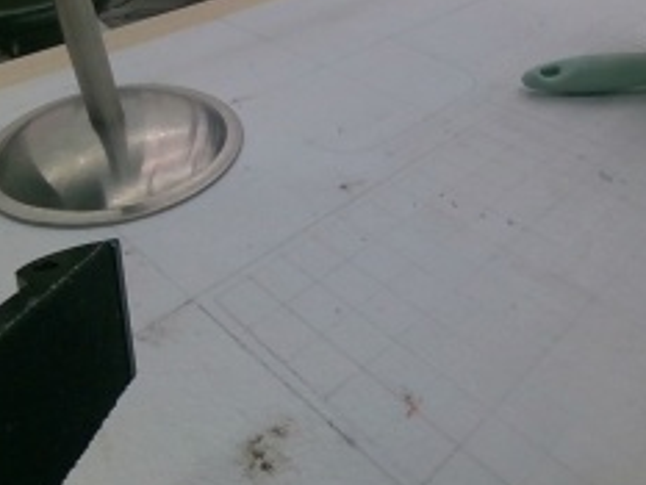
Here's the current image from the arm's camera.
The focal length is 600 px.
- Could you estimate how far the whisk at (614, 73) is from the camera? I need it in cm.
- 39.0 centimeters.
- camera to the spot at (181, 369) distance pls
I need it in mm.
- It's 235 millimeters away.
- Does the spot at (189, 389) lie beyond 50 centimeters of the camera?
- nope
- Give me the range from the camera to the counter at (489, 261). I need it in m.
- The depth is 0.276 meters.
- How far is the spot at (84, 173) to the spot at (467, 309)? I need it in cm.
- 21.3 centimeters
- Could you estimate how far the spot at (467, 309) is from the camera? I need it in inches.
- The depth is 10.0 inches.
